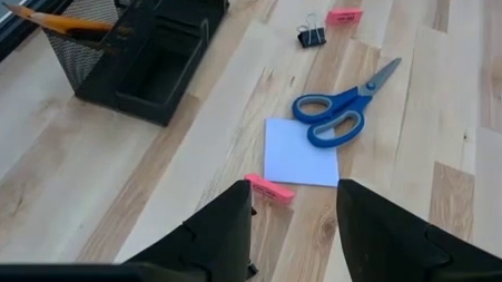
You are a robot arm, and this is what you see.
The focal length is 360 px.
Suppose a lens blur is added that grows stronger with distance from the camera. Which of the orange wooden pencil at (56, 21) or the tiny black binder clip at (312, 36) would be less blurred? The orange wooden pencil
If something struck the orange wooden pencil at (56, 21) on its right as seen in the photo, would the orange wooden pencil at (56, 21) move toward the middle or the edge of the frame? The edge
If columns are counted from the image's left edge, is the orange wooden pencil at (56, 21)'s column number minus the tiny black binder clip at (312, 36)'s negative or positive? Negative
